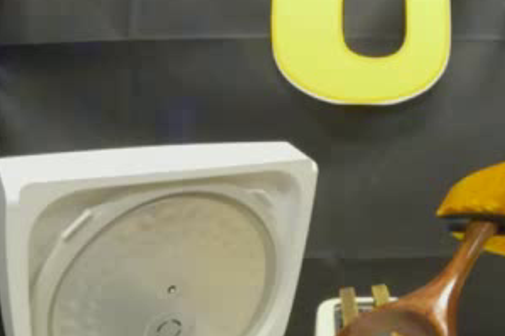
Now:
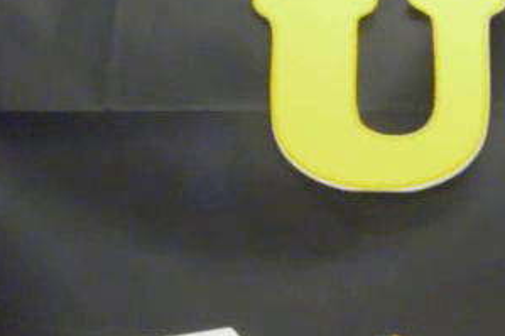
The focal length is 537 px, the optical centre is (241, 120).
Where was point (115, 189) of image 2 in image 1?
[134, 109]
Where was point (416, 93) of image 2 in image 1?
[391, 25]
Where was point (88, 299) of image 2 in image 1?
hidden
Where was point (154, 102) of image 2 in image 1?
[170, 33]
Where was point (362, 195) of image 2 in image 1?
[348, 107]
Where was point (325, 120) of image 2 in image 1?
[316, 46]
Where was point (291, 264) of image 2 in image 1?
hidden
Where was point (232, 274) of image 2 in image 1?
hidden
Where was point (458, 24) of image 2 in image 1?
out of view
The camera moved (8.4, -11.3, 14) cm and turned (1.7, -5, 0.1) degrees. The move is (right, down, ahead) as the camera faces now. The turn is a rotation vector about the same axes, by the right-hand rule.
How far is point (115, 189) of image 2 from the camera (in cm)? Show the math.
In image 1: (134, 109)
Lens distortion: too large to triangulate
Depth by eye: about 78.6 cm
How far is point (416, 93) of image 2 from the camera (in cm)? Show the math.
In image 1: (391, 25)
Lens distortion: too large to triangulate
Depth by eye: about 71.6 cm
